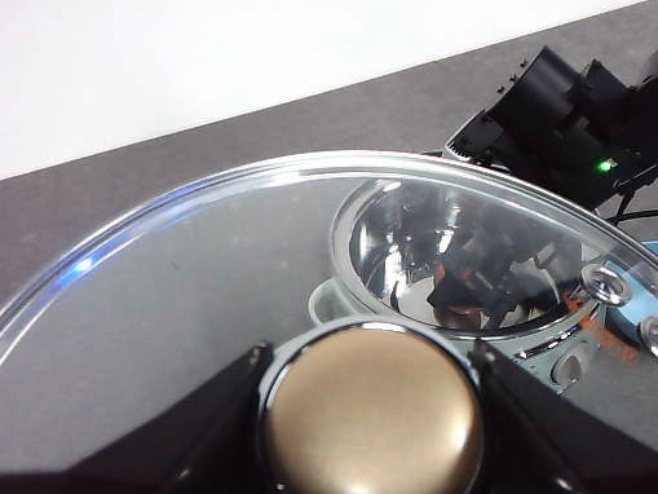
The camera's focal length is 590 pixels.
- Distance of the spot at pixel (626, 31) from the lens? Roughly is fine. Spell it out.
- Ninety-nine centimetres
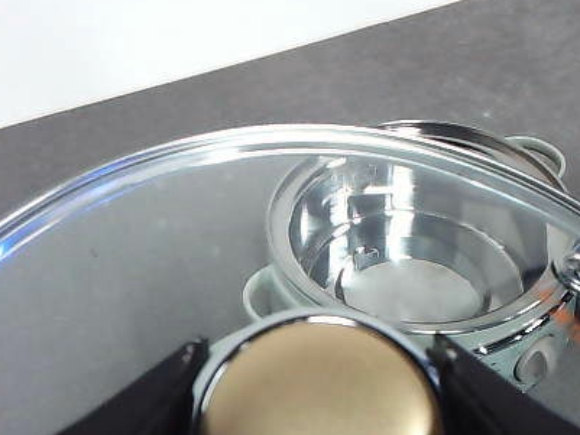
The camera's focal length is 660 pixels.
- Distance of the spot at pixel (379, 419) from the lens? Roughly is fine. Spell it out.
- Ten centimetres
